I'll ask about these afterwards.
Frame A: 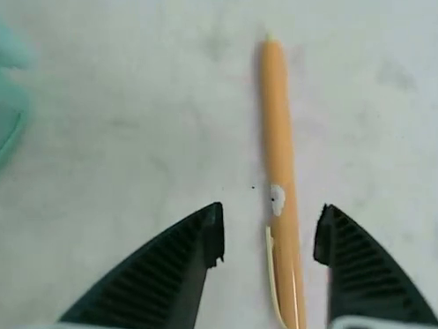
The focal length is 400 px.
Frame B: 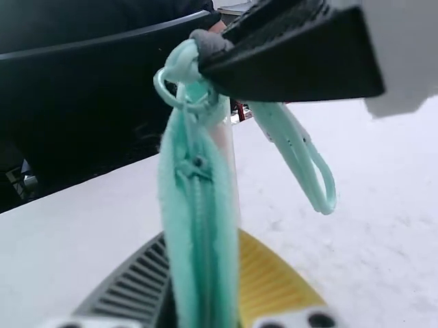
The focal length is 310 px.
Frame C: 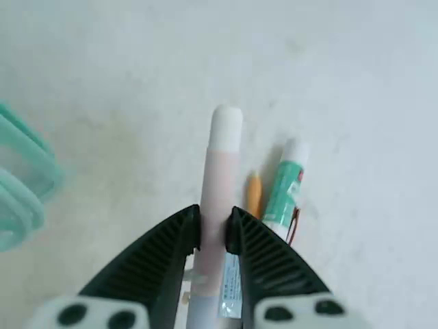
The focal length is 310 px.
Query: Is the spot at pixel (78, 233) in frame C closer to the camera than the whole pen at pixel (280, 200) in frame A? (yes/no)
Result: No.
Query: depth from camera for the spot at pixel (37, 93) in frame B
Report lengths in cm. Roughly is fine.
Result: About 63 centimeters.
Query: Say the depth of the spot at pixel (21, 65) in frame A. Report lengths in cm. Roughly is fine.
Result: About 20 centimeters.
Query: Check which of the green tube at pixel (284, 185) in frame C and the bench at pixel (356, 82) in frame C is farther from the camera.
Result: The bench.
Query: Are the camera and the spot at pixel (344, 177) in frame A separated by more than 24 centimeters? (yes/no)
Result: No.
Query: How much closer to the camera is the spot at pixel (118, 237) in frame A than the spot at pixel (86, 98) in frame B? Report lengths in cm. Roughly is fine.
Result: 49 centimeters.
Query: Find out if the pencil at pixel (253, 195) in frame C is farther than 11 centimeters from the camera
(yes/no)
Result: Yes.
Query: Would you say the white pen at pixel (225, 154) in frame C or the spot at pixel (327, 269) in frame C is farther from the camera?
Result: The spot at pixel (327, 269) in frame C.
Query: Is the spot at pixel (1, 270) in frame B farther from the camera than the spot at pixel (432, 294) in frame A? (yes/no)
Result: Yes.
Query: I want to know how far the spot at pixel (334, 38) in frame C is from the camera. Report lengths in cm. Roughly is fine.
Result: About 29 centimeters.
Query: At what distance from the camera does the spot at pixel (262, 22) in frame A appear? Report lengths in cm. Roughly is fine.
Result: About 20 centimeters.
